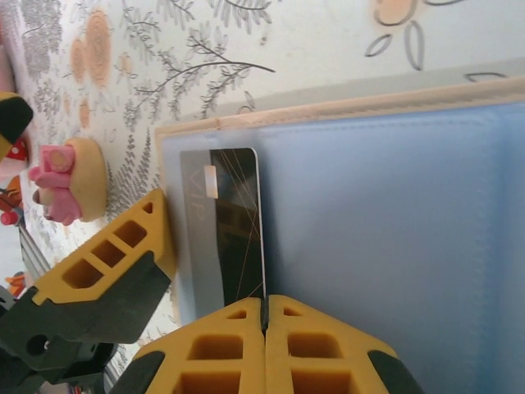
At a constant speed, which of the dark credit card located at (234, 222) or the pink toy located at (70, 180) would the camera reach later if heading straight for it?
The pink toy.
If someone looks at this photo as it is, which side, left or right, should they search for the pink toy located at (70, 180)?
Left.
Suppose the tan card holder located at (344, 107) and a cup placed at the exact middle of the image trade positions. Which way does the cup travel, left or right?
Right.
From the camera's angle, does the pink toy located at (70, 180) head right if it's pushed away from the dark credit card located at (234, 222)?
No.
Suppose the dark credit card located at (234, 222) and the pink toy located at (70, 180) were shifted, keeping their distances from the camera, so it looked straight through both. Which would be in front, the dark credit card located at (234, 222) or the pink toy located at (70, 180)?
The dark credit card.
